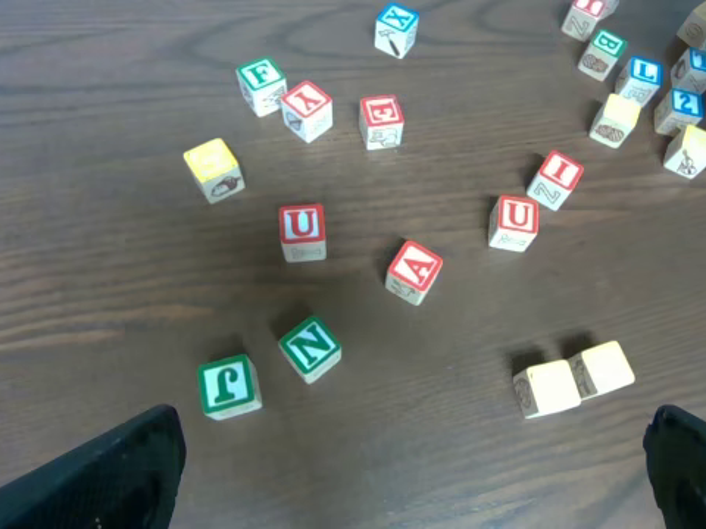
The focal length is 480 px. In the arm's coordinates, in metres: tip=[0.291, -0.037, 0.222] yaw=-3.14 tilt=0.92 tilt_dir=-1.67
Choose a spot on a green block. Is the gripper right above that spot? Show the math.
Green block: pixel (311, 347)
Going straight down, the gripper lands at: (360, 478)
Offset right in the image ≈ -0.036 m
Offset up in the image ≈ 0.074 m
Image right, in the arm's axes = (cos(yaw), sin(yaw)) = (cos(-3.14), sin(-3.14)) = (-1.000, -0.002)
Image up, in the arm's axes = (-sin(yaw), cos(yaw)) = (0.002, -1.000)
Move = offset right · image right + offset up · image up = -0.036 · (-1.000, -0.002) + 0.074 · (0.002, -1.000) = (0.036, -0.074) m
Goal = tip + move = (0.291, -0.037) + (0.036, -0.074) = (0.327, -0.111) m
Length of the move = √(0.036² + (-0.074)²) = 0.082 m
Lined up (within 0.02 m)? 0.082 ≥ 0.02, so no
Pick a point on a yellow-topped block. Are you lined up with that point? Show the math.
Yellow-topped block: pixel (209, 159)
Going straight down, the gripper lands at: (360, 478)
Offset right in the image ≈ -0.122 m
Offset up in the image ≈ 0.208 m
Image right, in the arm's axes = (cos(yaw), sin(yaw)) = (cos(-3.14), sin(-3.14)) = (-1.000, -0.002)
Image up, in the arm's axes = (-sin(yaw), cos(yaw)) = (0.002, -1.000)
Move = offset right · image right + offset up · image up = -0.122 · (-1.000, -0.002) + 0.208 · (0.002, -1.000) = (0.122, -0.208) m
Goal = tip + move = (0.291, -0.037) + (0.122, -0.208) = (0.413, -0.245) m
Length of the move = √(0.122² + (-0.208)²) = 0.241 m
Lined up (within 0.02 m)? 0.241 ≥ 0.02, so no
